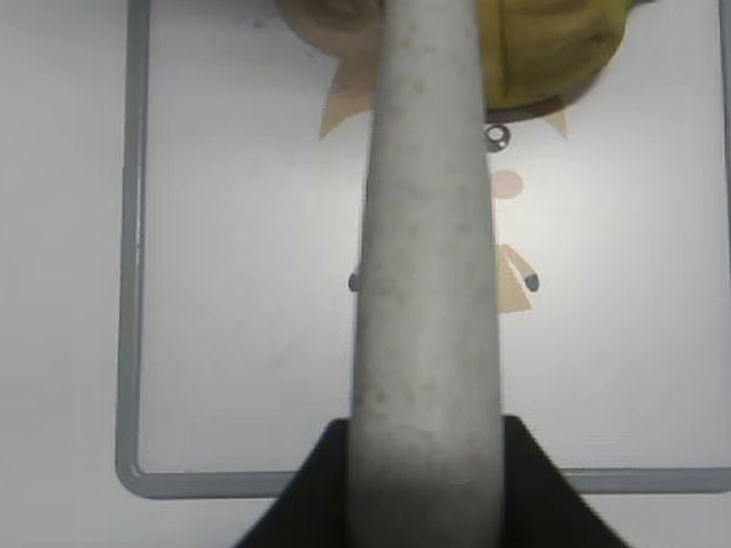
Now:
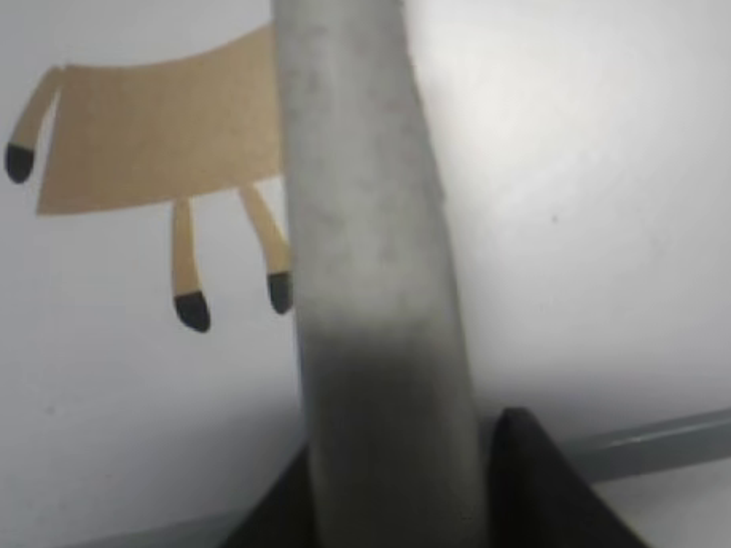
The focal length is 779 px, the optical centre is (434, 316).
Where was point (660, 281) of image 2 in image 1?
[630, 397]
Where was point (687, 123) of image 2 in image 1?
[652, 333]
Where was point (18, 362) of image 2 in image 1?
[325, 372]
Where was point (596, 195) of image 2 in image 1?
[610, 354]
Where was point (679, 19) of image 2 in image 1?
[656, 290]
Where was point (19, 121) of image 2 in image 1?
[357, 263]
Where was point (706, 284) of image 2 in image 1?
[649, 403]
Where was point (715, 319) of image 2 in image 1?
[651, 419]
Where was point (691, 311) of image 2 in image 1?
[642, 413]
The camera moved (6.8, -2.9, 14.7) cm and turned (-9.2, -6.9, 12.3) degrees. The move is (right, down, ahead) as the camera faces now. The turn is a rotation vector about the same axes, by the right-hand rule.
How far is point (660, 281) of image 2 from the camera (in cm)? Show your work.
In image 1: (630, 397)
Lens distortion: small
Corrected for the turn = (630, 397) rotated by (9.2, 6.9, -12.3) degrees = (733, 217)
Shift in x = 733 - 660 = 73 px
Pixels from centre = 733 - 434 = 299 px
Depth = (focal length * move right - pixels from centre * move ahead) / shift = (779 * 6.8 - 299 * 14.7) / 73 = (5297.2 - 4395.3) / 73 = 901.9 / 73 = 12.4 cm
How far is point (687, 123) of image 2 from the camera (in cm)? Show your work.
In image 1: (652, 333)
Lens distortion: small
Corrected for the turn = (652, 333) rotated by (9.2, 6.9, -12.3) degrees = (745, 146)
Shift in x = 745 - 687 = 58 px
Pixels from centre = 745 - 434 = 311 px
Depth = (focal length * move right - pixels from centre * move ahead) / shift = (779 * 6.8 - 311 * 14.7) / 58 = (5297.2 - 4571.7) / 58 = 725.5 / 58 = 12.5 cm
